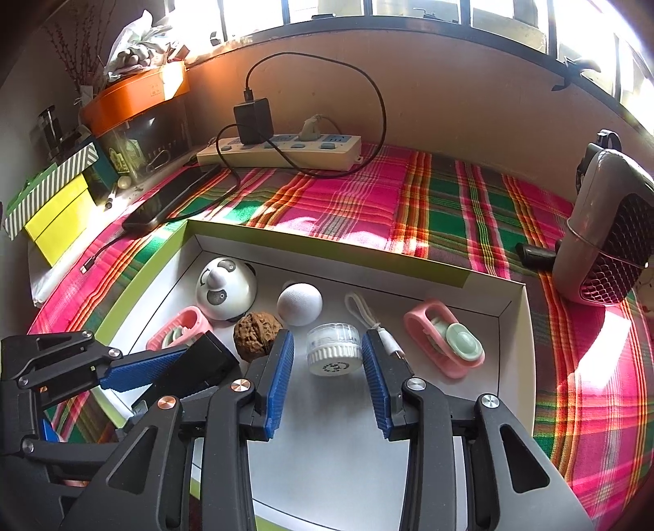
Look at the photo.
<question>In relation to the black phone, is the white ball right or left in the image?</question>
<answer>right</answer>
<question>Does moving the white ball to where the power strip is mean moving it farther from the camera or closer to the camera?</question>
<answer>farther</answer>
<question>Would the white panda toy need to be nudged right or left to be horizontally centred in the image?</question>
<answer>right</answer>
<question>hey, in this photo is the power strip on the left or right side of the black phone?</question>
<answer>right</answer>
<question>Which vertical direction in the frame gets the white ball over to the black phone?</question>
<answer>up</answer>
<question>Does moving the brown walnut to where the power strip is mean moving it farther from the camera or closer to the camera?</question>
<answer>farther</answer>
